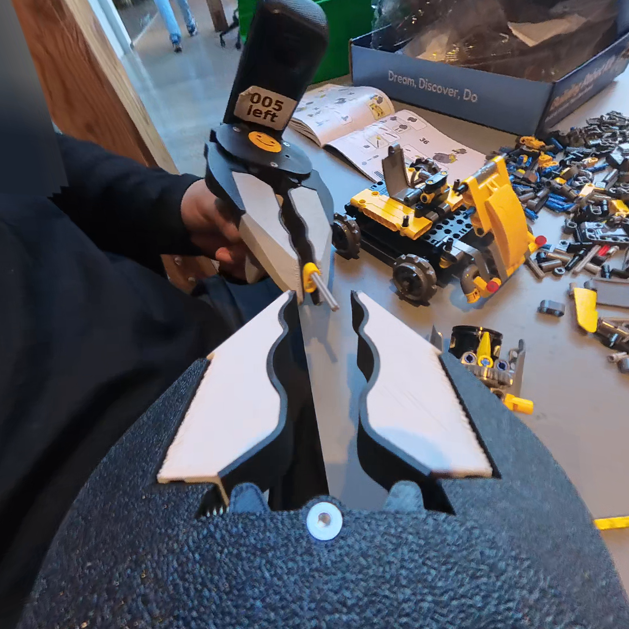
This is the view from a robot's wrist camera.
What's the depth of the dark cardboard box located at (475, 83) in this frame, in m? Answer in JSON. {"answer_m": 0.38}
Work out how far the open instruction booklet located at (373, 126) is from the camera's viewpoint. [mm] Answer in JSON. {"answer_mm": 412}
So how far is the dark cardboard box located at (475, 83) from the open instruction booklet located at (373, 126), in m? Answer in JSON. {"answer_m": 0.13}
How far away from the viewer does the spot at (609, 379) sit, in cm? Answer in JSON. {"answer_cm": 19}
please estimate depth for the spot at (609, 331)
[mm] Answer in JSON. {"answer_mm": 199}
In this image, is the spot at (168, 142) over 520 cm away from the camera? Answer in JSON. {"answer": false}
